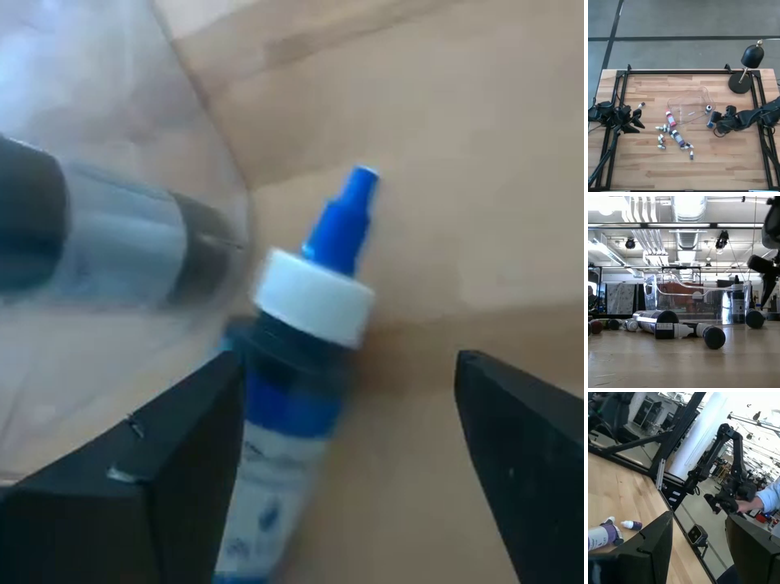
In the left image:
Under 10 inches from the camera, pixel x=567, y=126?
Yes.

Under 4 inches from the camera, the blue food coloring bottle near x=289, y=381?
No.

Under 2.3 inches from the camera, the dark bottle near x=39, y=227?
No.

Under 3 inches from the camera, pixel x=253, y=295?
No.

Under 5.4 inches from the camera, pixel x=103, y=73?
No.

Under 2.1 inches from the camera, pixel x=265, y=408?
No.

